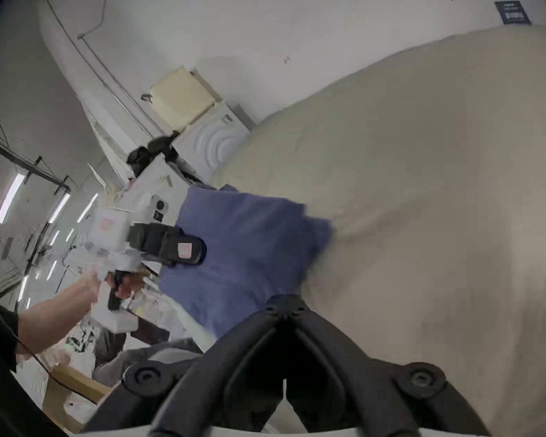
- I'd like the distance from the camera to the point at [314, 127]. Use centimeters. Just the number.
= 46.6
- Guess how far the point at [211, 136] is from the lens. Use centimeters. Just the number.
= 128.4
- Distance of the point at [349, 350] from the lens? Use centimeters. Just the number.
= 5.8
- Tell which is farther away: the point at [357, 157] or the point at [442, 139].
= point at [357, 157]
